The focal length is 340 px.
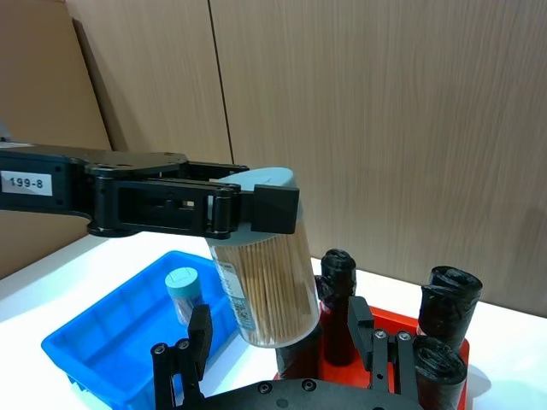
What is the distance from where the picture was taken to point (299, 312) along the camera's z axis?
6.52 inches

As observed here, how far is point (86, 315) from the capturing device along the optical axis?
477 millimetres

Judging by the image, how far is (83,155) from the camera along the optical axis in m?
0.149

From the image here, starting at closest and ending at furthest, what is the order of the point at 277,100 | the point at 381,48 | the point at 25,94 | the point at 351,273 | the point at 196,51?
the point at 351,273
the point at 381,48
the point at 277,100
the point at 196,51
the point at 25,94

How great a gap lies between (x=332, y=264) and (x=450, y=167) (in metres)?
0.234

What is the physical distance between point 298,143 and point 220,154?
0.185 meters

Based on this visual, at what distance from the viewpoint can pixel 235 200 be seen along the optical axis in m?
0.129

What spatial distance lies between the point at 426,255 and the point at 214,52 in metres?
0.505

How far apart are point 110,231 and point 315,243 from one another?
560mm

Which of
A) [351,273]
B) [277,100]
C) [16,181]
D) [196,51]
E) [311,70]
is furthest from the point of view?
[196,51]

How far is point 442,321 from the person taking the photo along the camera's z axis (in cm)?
33.9

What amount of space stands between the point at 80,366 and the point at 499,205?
57.5 centimetres

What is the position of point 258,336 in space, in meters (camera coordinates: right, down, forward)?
(-0.007, 0.066, 0.167)

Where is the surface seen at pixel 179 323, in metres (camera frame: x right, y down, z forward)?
(-0.149, 0.191, 0.543)

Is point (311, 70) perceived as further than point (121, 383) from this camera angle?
Yes

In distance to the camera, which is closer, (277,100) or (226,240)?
(226,240)

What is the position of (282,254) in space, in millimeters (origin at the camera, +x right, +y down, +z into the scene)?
(5, 22, 154)

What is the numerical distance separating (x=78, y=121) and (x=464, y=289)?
0.839 metres

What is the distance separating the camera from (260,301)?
159 mm

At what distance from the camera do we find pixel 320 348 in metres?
0.308

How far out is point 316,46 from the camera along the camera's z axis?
500 millimetres

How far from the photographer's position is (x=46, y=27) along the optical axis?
70.5 centimetres

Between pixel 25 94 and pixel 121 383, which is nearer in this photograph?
pixel 121 383
